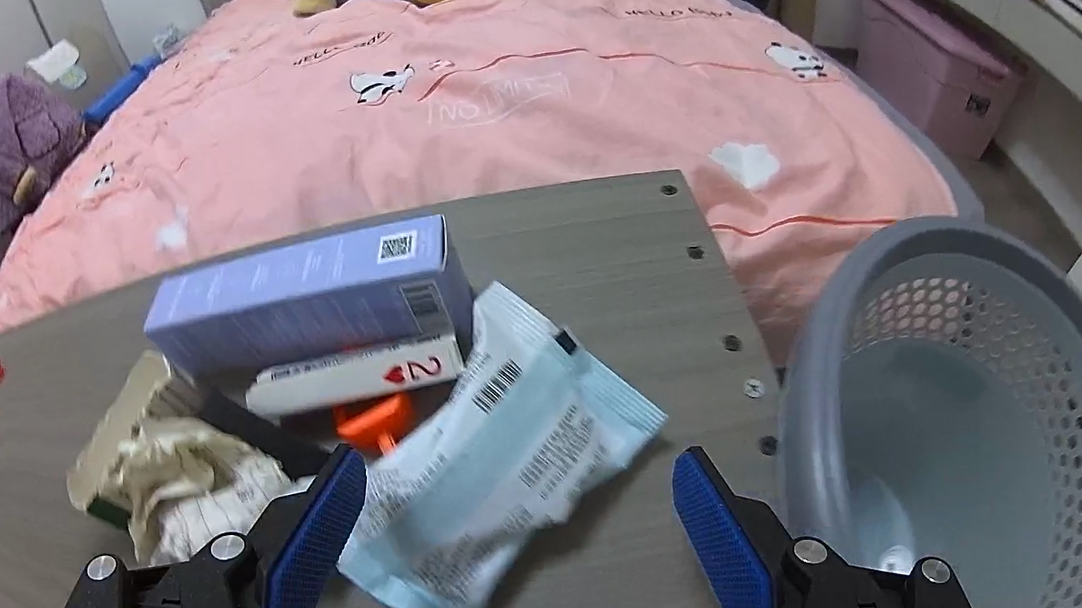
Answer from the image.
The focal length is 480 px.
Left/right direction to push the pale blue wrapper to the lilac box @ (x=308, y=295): left.
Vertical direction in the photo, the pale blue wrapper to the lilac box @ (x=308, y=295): up.
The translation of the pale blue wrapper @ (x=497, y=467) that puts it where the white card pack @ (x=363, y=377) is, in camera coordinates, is 0.050 m left, 0.023 m up and 0.029 m forward.
